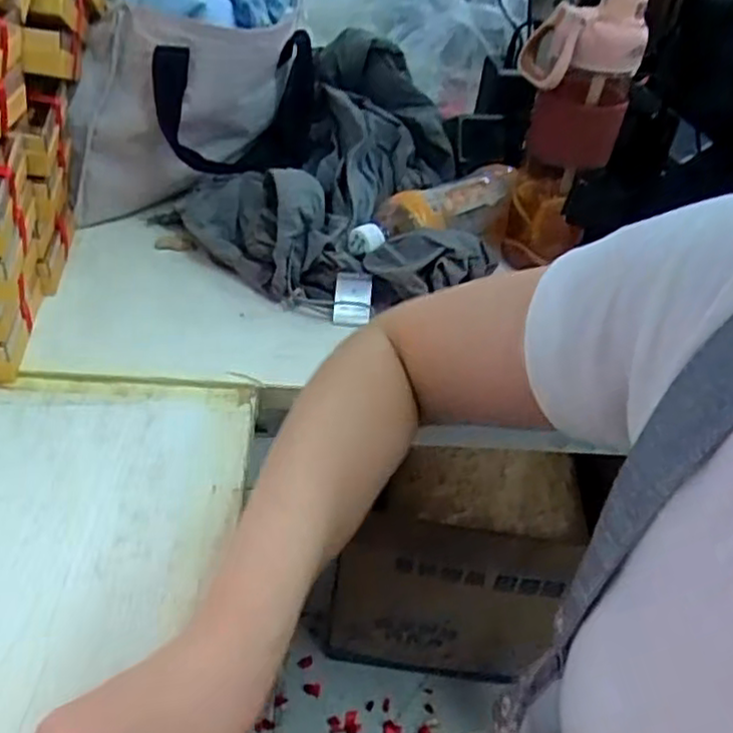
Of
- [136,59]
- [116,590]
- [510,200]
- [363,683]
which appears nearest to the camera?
[116,590]

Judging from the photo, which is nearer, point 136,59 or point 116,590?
point 116,590

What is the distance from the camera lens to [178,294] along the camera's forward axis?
2.071ft

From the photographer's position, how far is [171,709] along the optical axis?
279 mm

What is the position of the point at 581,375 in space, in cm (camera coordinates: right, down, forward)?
(9.4, 0.4, 32.4)

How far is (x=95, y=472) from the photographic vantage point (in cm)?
46.7

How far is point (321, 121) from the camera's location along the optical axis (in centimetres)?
73.4

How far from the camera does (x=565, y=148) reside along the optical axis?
0.652m

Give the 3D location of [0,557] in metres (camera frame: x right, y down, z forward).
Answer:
(-0.211, 0.110, 0.417)

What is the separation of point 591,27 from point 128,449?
1.526 feet

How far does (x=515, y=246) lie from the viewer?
0.707m

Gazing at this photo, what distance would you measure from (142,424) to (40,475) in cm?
7.4

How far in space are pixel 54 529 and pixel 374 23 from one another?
0.608 metres

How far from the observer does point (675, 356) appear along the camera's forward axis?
0.276 metres

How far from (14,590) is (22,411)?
0.143 metres

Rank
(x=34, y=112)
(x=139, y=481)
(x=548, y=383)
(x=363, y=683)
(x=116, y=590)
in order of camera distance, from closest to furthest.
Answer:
(x=548, y=383), (x=116, y=590), (x=139, y=481), (x=34, y=112), (x=363, y=683)

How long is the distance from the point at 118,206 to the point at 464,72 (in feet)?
1.500

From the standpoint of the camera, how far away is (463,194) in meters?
0.687

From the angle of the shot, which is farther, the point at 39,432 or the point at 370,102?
the point at 370,102

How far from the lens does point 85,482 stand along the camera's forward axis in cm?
46.0

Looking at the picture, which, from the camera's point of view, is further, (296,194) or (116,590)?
(296,194)

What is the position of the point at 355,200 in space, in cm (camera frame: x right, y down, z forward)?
(-1.0, -15.1, 65.6)

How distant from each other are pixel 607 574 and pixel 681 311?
0.361ft
